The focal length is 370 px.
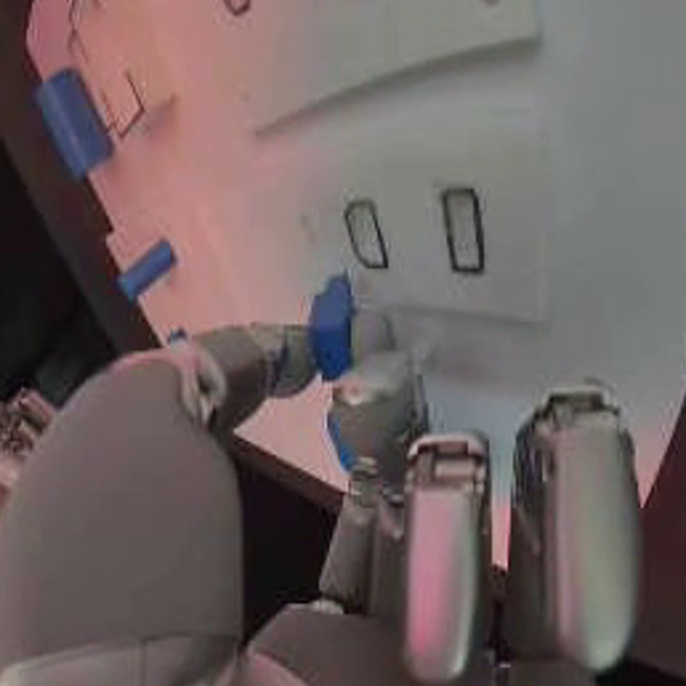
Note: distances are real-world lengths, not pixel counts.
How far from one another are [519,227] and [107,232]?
35.9cm

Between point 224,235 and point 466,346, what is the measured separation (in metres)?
0.136

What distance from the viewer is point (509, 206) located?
0.332 ft

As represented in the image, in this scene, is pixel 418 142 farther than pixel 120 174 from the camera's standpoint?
No

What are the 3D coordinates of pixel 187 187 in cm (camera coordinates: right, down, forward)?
(-8.8, -7.5, 19.2)

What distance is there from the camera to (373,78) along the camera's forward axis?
10.1 cm

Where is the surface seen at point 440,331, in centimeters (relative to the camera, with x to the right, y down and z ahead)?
(3.9, -0.4, 14.3)

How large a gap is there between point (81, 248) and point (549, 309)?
52.2cm

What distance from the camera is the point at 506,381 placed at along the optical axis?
0.136 meters

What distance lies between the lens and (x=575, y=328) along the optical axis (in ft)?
0.355

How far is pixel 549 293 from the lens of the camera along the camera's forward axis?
10.8 cm

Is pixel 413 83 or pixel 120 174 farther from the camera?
pixel 120 174

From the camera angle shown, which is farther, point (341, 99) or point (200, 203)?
point (200, 203)

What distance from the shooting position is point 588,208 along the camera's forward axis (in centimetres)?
8.9

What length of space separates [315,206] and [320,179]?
11 mm

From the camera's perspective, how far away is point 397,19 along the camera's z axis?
8.8cm

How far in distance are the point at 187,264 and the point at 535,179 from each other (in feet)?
0.701

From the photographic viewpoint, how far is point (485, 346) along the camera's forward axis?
0.440 feet

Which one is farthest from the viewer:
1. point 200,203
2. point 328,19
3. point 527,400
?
point 200,203

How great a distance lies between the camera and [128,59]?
136mm

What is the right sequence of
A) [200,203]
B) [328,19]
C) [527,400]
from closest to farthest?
[328,19] < [527,400] < [200,203]

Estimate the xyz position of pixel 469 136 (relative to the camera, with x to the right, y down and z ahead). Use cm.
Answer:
(3.7, -4.9, 9.8)

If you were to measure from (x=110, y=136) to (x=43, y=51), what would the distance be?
10.4 centimetres
